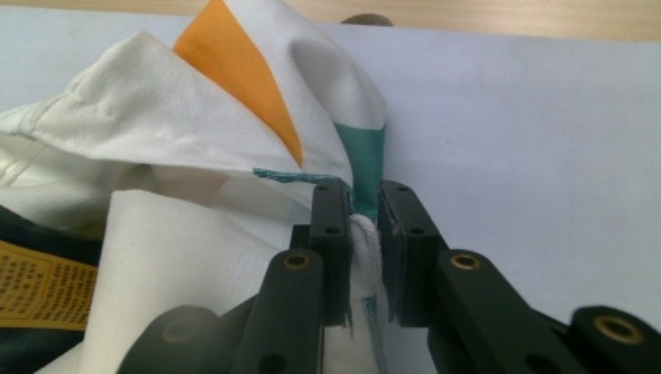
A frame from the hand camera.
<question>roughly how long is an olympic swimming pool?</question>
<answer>50 metres</answer>
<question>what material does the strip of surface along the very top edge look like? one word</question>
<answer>wood</answer>
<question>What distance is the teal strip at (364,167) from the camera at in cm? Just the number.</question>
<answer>14.3</answer>
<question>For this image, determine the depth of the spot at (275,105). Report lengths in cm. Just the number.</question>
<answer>12.3</answer>
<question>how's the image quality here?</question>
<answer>a bit soft and grainy</answer>
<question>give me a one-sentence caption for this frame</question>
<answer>A black two-fingered gripper pinches white fabric with orange and teal patches.</answer>
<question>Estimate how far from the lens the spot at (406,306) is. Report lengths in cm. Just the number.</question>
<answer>7.6</answer>
